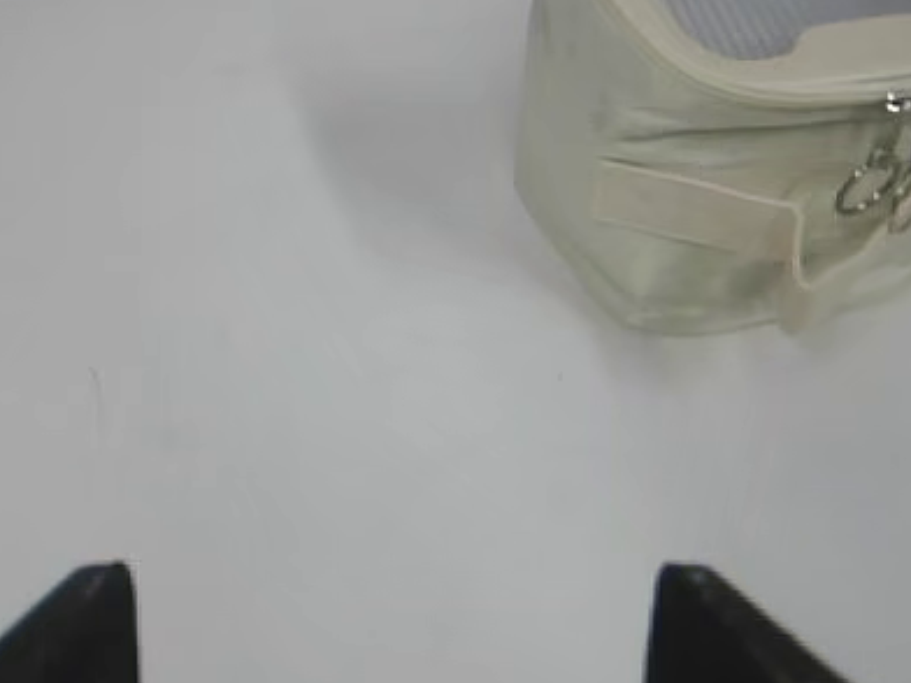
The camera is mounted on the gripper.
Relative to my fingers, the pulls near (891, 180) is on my right.
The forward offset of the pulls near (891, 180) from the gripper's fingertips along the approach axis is 300 mm.
